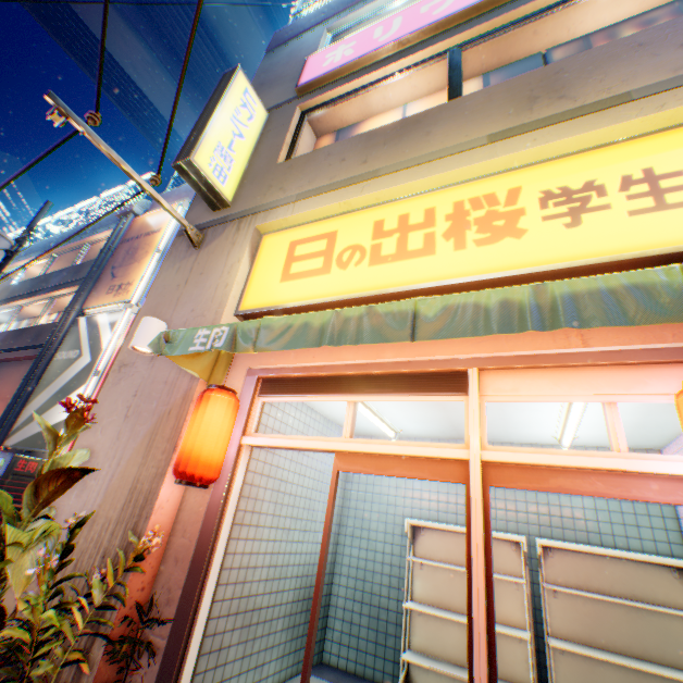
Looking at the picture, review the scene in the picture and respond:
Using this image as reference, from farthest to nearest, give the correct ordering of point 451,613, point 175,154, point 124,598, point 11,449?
point 175,154, point 11,449, point 451,613, point 124,598

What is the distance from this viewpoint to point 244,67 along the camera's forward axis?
20314mm

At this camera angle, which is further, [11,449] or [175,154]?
[175,154]

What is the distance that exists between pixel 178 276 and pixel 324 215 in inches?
95.3

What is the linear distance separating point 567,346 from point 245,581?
3.98m

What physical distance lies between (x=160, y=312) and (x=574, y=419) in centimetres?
539

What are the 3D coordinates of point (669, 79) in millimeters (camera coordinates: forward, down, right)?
(3161, -2386, 2990)

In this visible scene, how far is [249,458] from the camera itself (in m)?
3.77

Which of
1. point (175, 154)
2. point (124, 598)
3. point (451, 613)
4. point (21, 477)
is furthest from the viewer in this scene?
point (175, 154)

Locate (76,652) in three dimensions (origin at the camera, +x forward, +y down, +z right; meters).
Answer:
(2.81, 2.49, -2.13)

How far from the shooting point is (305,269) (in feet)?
14.0

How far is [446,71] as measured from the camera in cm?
554

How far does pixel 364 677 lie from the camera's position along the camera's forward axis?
476cm

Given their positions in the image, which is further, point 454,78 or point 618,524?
point 454,78

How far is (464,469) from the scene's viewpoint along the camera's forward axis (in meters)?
2.70

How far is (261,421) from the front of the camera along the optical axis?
4.25 m

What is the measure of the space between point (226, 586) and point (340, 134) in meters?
7.10

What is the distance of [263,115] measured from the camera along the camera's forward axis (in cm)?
659

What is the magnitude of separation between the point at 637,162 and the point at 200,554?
5265 millimetres

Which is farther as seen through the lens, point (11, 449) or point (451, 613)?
point (11, 449)

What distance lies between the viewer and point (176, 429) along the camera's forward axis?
374cm

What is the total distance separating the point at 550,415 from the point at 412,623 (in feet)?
10.9

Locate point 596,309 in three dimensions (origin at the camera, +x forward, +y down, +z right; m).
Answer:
(1.79, -0.17, 1.32)
